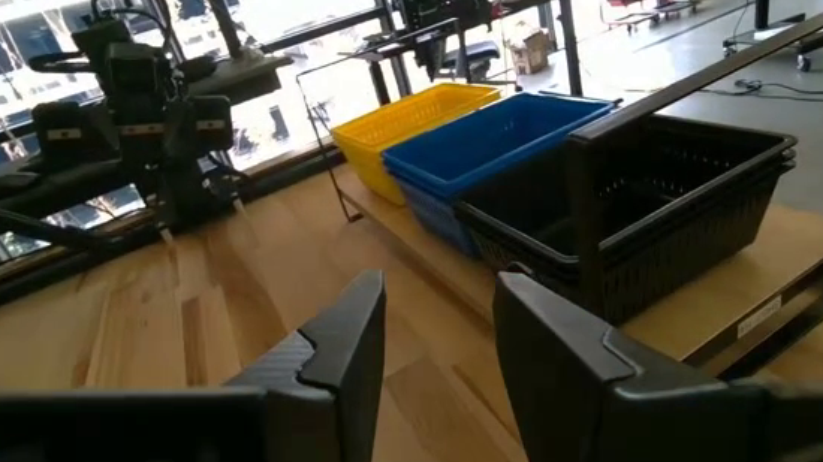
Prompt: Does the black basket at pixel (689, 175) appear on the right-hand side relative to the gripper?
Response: yes

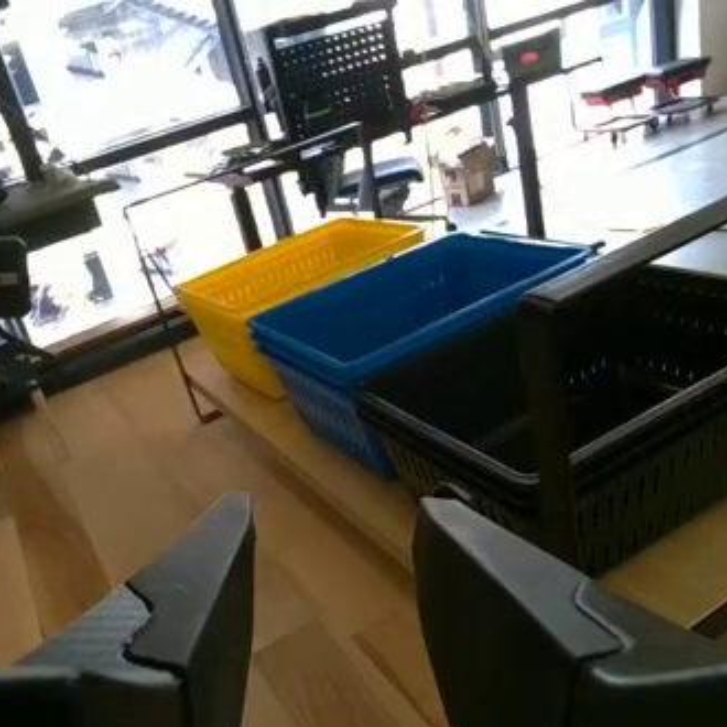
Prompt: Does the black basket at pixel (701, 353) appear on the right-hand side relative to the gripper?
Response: yes

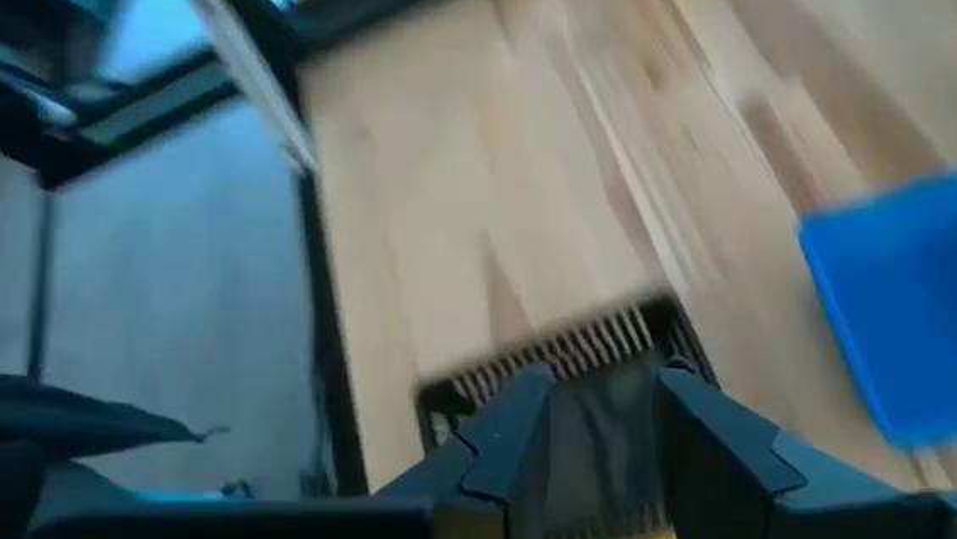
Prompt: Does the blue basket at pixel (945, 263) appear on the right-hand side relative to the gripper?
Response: yes

